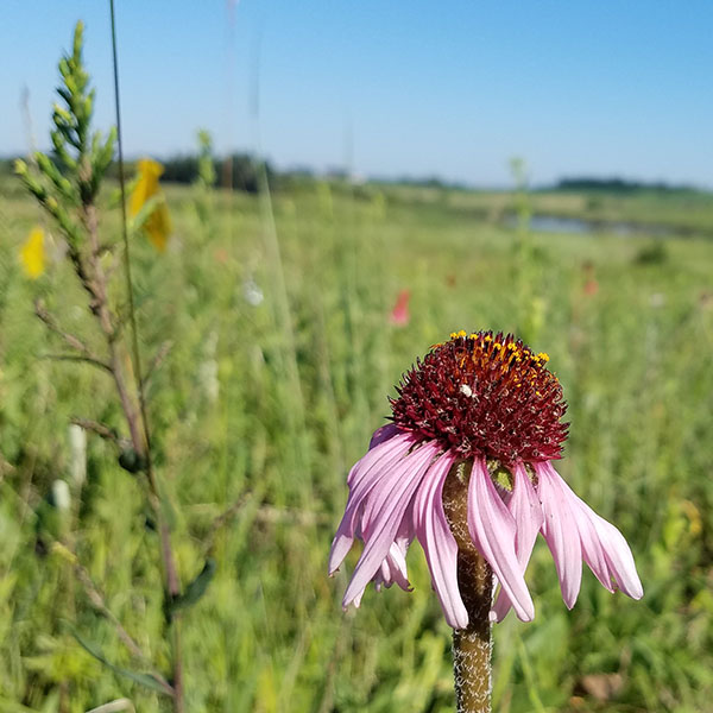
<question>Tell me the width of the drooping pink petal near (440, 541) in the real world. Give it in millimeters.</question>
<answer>5mm</answer>
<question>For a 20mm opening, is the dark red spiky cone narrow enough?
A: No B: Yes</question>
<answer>A</answer>
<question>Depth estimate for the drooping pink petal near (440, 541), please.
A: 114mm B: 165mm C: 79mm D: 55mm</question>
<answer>B</answer>
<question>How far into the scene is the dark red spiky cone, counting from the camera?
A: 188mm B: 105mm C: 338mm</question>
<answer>A</answer>
